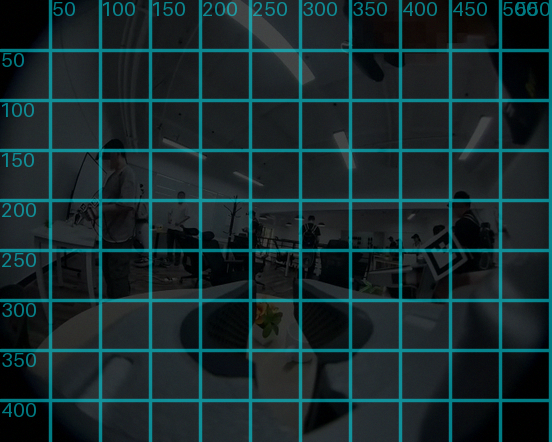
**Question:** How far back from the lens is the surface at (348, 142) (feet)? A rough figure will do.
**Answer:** 6 feet

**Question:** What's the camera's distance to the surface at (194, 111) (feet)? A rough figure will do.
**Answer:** 8 feet

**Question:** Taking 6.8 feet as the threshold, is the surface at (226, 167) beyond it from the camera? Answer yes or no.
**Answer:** Yes

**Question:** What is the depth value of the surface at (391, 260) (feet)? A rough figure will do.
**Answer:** 10 feet

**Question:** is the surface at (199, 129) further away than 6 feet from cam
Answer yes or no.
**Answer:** Yes

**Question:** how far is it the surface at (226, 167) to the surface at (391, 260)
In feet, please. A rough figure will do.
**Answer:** 21 feet

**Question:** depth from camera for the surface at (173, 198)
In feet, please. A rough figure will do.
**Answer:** 11 feet

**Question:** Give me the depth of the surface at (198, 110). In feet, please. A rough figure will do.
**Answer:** 8 feet

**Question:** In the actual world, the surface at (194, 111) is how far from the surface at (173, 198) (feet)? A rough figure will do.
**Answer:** 9 feet

